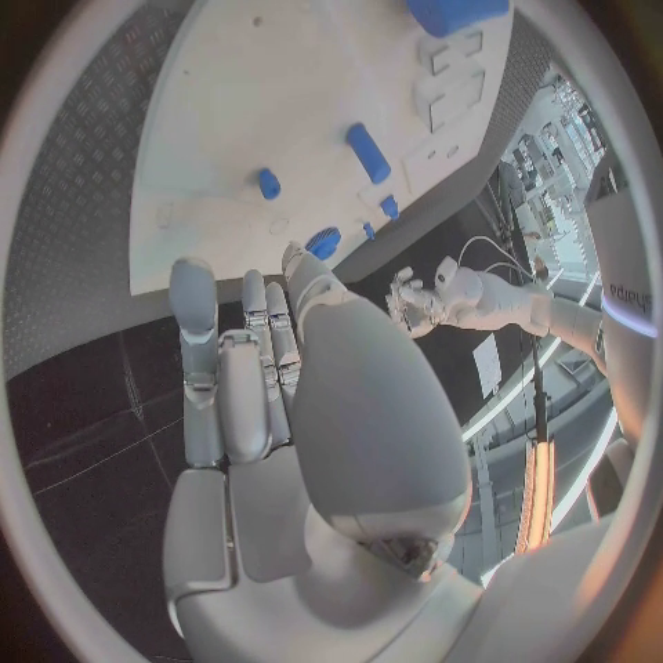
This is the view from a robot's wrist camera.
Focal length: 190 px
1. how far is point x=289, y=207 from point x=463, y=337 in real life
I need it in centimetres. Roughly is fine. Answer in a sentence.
Point x=289, y=207 lies at a distance from point x=463, y=337 of about 119 cm.
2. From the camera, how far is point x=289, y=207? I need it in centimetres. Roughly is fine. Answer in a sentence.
The range from the camera to point x=289, y=207 is 17 cm.
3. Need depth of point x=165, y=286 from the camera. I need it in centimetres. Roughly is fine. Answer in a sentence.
From where the picture was taken, point x=165, y=286 is about 15 cm away.
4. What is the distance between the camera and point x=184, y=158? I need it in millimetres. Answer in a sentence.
From the viewpoint of this photo, point x=184, y=158 is 72 mm away.
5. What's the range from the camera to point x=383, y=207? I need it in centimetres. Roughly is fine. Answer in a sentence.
In this image, the depth of point x=383, y=207 is roughly 25 cm.
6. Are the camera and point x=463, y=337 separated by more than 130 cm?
No.
